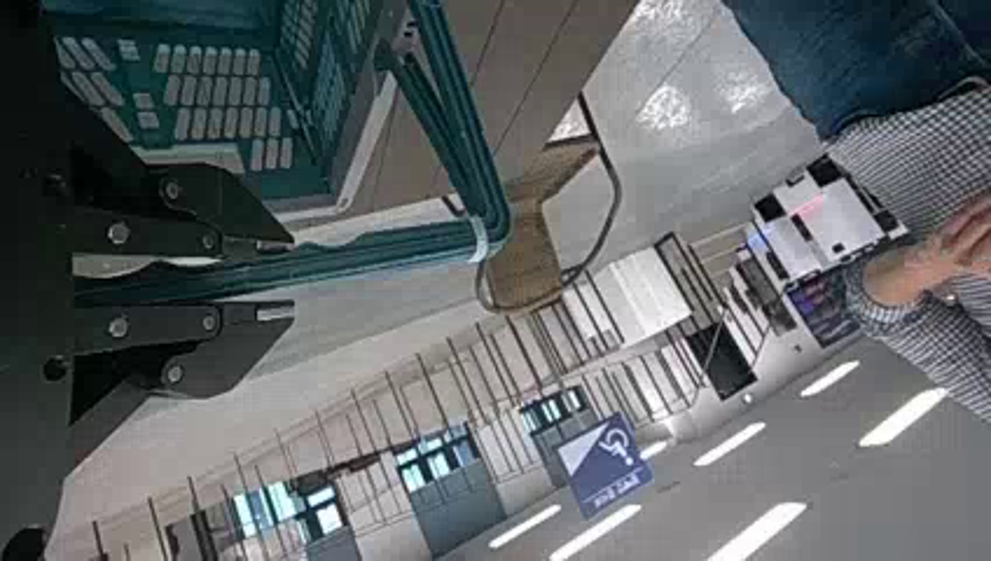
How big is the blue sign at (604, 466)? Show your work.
Actual size: about 49.7 cm
Opposite edges: (585, 434), (622, 496)
Size in pixels = sqrt((622 - 585)^2 + (496 - 434)^2) = 72 px
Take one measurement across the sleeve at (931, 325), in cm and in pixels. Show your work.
Actual size: about 9.5 cm
Opposite edges: (908, 358), (946, 306)
Size in pixels = sqrt((946 - 908)^2 + (358 - 306)^2) = 64 px
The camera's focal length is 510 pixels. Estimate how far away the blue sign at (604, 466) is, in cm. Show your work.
Depth = focal length * actual size / size in pixels = 510 * 49.7 / 72 = 352.0 cm
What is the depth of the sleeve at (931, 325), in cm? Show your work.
Depth = focal length * actual size / size in pixels = 510 * 9.5 / 64 = 75.7 cm
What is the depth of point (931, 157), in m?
0.68
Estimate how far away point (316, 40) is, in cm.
25.2
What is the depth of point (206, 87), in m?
0.27
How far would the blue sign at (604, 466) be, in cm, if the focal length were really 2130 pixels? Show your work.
Depth = focal length * actual size / size in pixels = 2130 * 49.7 / 72 = 1470.3 cm
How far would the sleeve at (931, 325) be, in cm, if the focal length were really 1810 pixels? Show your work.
Depth = focal length * actual size / size in pixels = 1810 * 9.5 / 64 = 268.7 cm
